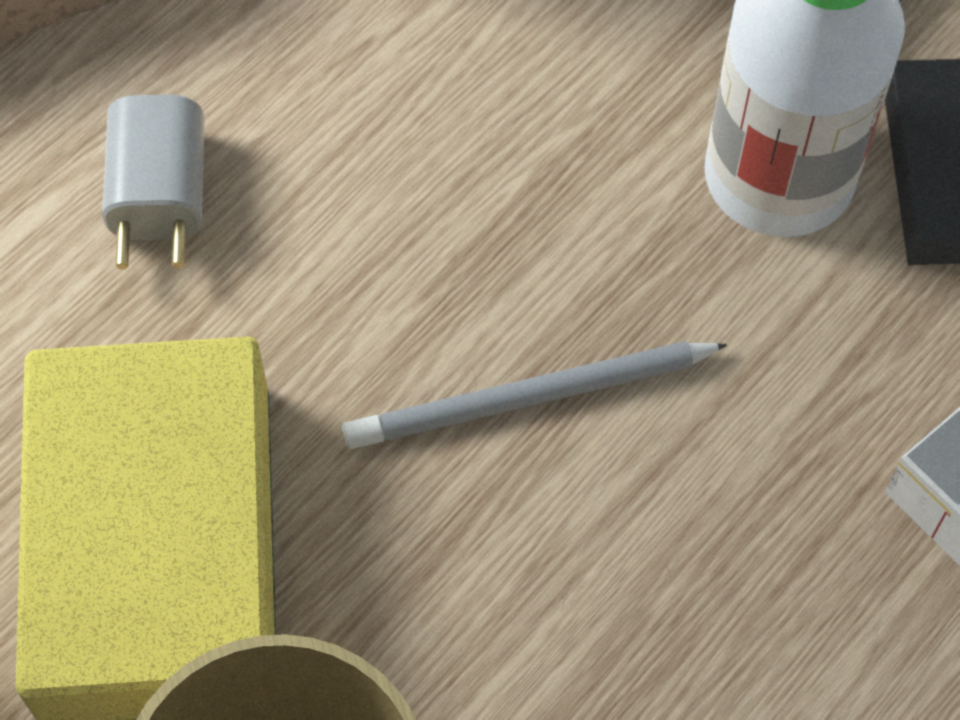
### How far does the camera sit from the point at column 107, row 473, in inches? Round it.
25 inches.

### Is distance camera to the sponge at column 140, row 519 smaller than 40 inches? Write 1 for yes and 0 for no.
1

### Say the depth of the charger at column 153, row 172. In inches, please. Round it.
28 inches.

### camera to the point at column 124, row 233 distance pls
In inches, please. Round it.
28 inches.

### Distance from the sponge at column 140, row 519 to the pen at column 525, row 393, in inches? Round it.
5 inches.

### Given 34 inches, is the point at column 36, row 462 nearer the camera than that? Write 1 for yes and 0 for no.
1

